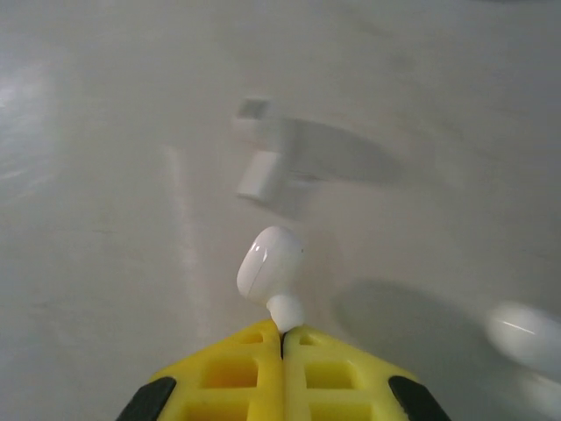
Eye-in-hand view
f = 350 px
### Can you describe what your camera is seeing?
Yellow gripper fingers are holding a small glossy white object above a grey surface, with other white objects lying on it.

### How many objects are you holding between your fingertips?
Just one.

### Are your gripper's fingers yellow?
Yes, the gripper's fingers are yellow.

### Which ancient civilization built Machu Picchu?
Machu Picchu was built by the Inca.

### what is distance of the surface at x=204, y=80 to the camera
Report lengths in cm. Round it. Answer in a sentence.
The distance from the camera to the surface at x=204, y=80 is 12 cm.

### Camera-to-white earbud seen at x=270, y=263 range? Report lengths in cm. Round it. Answer in a sentence.
The estimated depth of the white earbud seen at x=270, y=263 from the camera is 9 cm.

